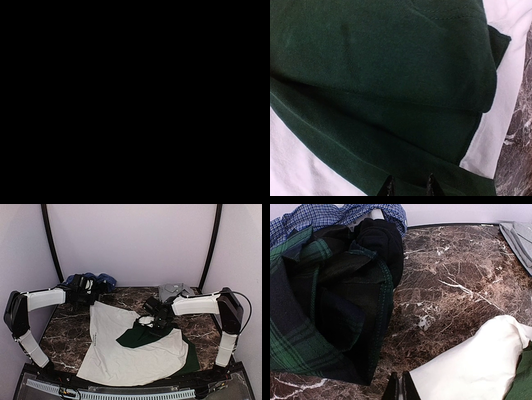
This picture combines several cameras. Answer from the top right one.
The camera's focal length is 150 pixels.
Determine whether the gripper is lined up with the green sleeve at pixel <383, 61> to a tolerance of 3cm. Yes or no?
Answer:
no
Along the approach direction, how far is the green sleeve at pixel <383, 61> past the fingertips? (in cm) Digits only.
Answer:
1.8
